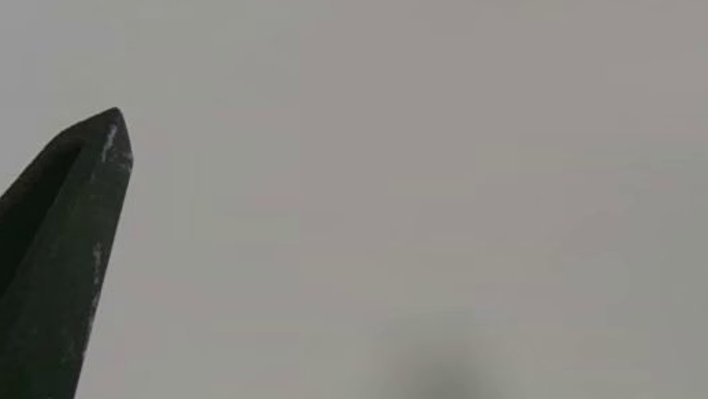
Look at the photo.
Which is further off, the point at [601, 316] or the point at [329, 21]? the point at [329, 21]
Distance from camera to the point at [314, 348]: does it exceed 400 millimeters? Reply YES or NO. NO
camera distance: the point at [147, 327] less than the point at [573, 137]? Reply YES or NO. YES
Estimate the distance from the camera to the point at [471, 177]. approximately 244 millimeters
Next, the distance between the point at [147, 327] and the point at [573, 137]. approximately 129 millimeters
